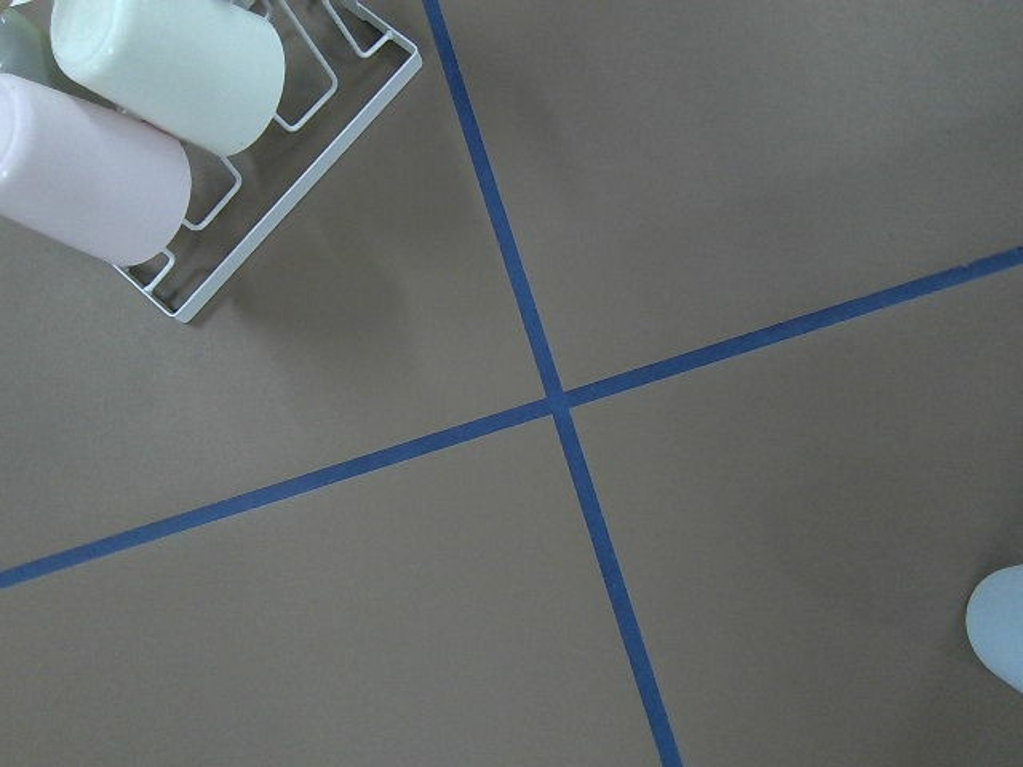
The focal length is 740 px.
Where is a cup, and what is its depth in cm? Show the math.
Position in the image: (93, 179)
Edges: (56, 238), (106, 108)
Size in pixels = √((106 - 56)² + (238 - 108)²) = 139 px
Real size ≈ 6.5 cm
Distance = focal length × real size / size in pixels = 740 × 6.5 / 139 = 34.6 cm
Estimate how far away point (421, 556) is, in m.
0.414
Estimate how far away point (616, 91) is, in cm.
45.1
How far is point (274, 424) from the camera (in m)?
0.440
